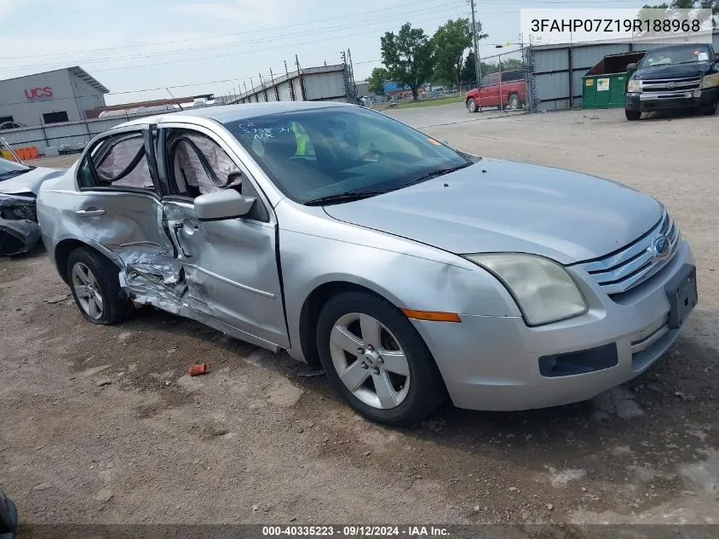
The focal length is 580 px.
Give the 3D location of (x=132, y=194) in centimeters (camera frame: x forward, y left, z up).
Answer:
(418, 163, 54)

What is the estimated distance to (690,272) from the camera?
113 inches

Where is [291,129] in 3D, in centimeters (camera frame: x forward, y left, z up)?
(363, 42, 88)

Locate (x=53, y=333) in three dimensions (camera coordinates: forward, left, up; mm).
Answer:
(4990, 2621, -546)

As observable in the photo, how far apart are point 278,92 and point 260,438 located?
20242mm

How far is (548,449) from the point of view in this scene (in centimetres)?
260

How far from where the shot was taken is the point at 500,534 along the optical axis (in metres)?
2.17

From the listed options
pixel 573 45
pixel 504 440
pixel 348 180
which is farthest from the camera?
pixel 573 45

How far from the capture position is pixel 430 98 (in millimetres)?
68805

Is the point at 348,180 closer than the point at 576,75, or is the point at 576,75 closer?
the point at 348,180

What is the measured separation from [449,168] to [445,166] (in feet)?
0.12

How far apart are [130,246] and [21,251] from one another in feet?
15.7

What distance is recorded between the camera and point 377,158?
361 cm

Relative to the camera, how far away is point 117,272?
4.64 m

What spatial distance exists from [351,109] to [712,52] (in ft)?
46.6

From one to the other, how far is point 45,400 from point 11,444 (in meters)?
0.50

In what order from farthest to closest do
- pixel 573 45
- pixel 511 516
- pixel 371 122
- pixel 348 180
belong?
pixel 573 45
pixel 371 122
pixel 348 180
pixel 511 516

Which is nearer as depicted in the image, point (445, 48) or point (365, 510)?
point (365, 510)

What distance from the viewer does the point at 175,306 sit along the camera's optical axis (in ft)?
13.6

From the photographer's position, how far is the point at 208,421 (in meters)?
3.26

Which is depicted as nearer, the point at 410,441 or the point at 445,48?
the point at 410,441

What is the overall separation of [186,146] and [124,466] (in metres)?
1.98

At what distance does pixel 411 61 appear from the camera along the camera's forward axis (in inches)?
2965
